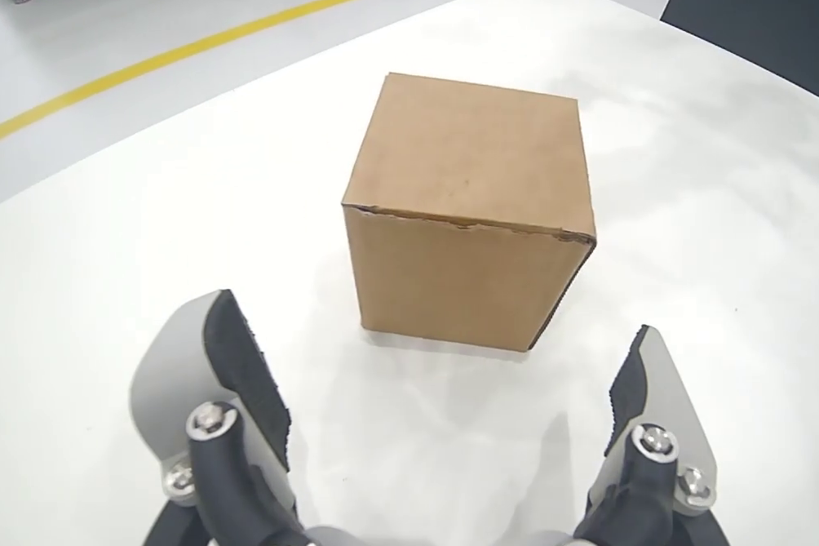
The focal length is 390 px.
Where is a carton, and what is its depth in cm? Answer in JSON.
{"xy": [467, 224], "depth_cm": 12.5}
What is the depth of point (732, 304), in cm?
21.5
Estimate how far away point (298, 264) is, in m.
0.21
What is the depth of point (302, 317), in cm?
19.4
